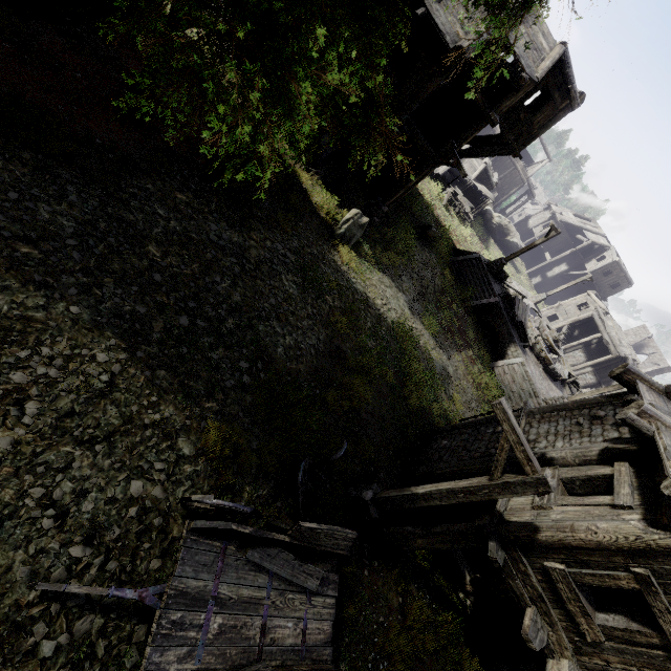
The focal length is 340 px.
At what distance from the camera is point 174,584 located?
4.09 meters

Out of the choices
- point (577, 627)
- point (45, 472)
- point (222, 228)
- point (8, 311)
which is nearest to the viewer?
point (45, 472)

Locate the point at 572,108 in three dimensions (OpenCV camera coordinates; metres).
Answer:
(10.48, -10.02, 14.81)

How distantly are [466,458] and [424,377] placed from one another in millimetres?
4134

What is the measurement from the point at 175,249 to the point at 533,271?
4626cm

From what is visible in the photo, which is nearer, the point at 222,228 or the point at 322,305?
the point at 222,228

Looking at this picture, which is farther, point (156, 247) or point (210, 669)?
point (156, 247)

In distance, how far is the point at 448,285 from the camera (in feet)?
70.8

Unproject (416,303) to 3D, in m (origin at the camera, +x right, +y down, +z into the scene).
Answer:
(4.22, -1.66, 17.44)

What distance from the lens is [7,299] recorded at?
16.4 feet

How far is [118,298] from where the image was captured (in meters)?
6.20

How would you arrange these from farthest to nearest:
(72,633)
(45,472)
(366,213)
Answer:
(366,213), (45,472), (72,633)

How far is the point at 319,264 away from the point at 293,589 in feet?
30.3

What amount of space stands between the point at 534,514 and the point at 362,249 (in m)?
11.3

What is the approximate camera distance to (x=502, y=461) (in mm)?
5559

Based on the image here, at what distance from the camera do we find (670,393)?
26.0 ft

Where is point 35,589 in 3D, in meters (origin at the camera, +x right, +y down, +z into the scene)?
(-3.46, 2.93, 3.86)

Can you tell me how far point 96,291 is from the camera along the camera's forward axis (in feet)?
19.7

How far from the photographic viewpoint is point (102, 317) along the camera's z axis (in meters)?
5.85

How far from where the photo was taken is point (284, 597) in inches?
200

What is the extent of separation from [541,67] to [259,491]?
58.3ft

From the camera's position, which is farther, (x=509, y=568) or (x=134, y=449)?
(x=509, y=568)

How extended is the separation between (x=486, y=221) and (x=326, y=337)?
113ft
